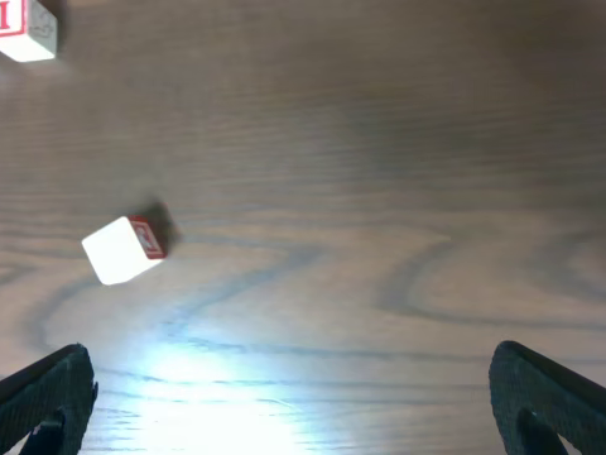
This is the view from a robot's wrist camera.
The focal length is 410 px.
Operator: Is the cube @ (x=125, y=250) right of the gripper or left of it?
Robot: left
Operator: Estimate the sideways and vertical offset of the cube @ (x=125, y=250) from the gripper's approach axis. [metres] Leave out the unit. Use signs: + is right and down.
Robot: [-0.094, 0.041]
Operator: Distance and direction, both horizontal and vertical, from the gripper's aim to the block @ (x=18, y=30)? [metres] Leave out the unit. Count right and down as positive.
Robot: [-0.168, -0.076]
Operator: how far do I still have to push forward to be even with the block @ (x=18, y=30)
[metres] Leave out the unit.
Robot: 0.207
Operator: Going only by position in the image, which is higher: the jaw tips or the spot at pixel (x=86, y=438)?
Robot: the jaw tips
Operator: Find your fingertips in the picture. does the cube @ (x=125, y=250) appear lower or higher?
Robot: higher
